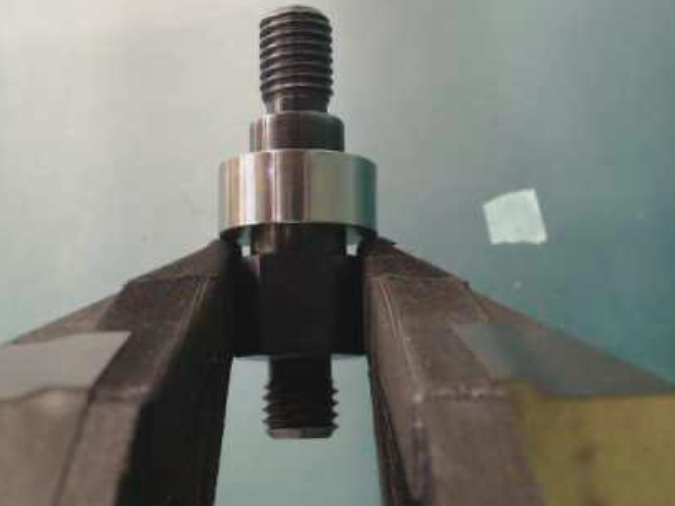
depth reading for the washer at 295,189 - 15 cm
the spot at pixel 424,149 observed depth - 23 cm
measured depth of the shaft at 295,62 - 16 cm
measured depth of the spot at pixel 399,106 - 23 cm
